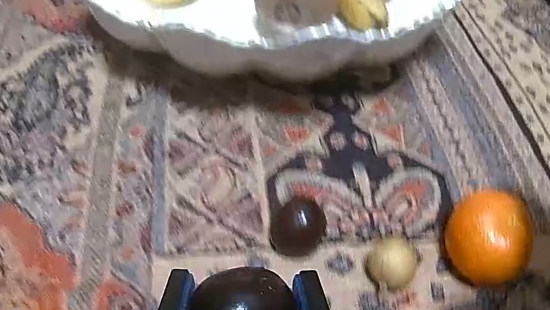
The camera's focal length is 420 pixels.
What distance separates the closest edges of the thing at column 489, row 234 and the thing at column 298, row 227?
Approximately 6 cm
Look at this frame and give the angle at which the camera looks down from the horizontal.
Approximately 52 deg
